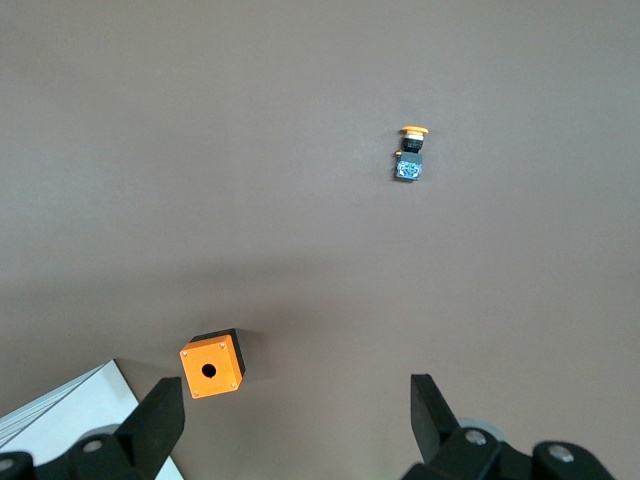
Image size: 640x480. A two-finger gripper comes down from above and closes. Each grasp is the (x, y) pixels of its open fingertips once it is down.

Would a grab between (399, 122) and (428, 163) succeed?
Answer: Yes

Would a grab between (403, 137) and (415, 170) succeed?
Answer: No

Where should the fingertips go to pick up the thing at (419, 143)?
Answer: [[392, 150], [426, 158]]

